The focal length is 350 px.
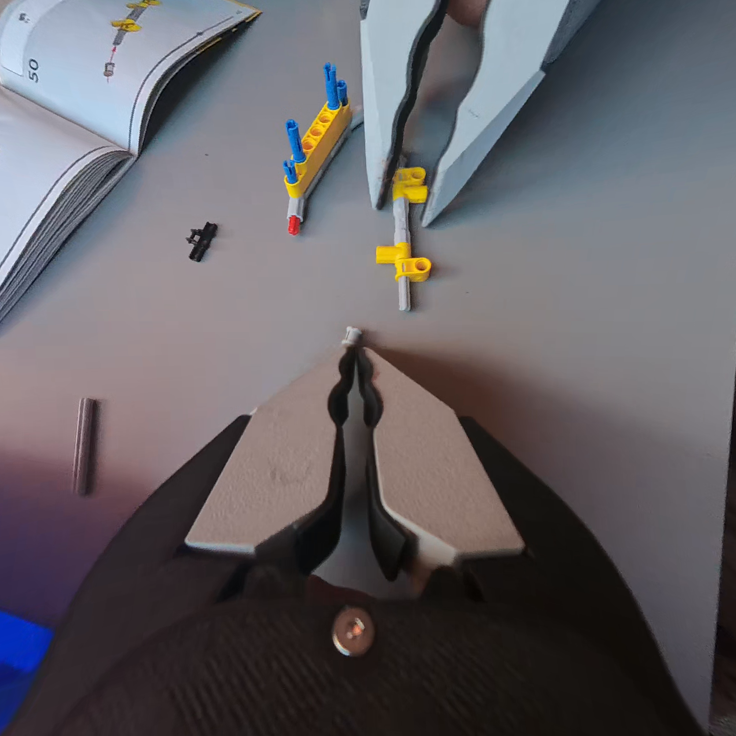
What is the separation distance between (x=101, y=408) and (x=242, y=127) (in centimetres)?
15.8

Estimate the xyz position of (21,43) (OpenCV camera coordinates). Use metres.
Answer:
(-0.182, -0.169, 0.188)

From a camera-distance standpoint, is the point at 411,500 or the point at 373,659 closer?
the point at 373,659

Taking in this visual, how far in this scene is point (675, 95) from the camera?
0.627ft

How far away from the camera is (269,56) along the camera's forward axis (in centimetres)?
20.5

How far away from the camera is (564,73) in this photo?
0.197m

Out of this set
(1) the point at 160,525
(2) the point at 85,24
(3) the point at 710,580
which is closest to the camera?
(1) the point at 160,525

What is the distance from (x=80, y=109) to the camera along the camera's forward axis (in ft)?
0.617

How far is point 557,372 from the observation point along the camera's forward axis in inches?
5.98

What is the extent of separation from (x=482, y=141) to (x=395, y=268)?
5.8 centimetres

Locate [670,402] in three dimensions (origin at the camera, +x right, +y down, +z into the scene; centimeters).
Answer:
(12.2, 1.5, 14.7)

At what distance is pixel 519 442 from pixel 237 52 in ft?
0.840

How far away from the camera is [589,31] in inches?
8.06

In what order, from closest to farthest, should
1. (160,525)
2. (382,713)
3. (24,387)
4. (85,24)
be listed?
(382,713) < (160,525) < (24,387) < (85,24)

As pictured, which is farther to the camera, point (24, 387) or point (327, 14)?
point (327, 14)

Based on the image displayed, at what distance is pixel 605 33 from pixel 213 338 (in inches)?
10.31

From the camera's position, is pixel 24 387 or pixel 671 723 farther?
pixel 24 387

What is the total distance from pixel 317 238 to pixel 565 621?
165 mm

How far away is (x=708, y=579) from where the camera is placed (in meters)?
0.129

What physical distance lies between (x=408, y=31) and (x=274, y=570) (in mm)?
176

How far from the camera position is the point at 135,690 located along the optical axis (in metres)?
0.042

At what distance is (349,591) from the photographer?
129 mm

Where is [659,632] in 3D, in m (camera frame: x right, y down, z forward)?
(0.102, 0.094, 0.124)
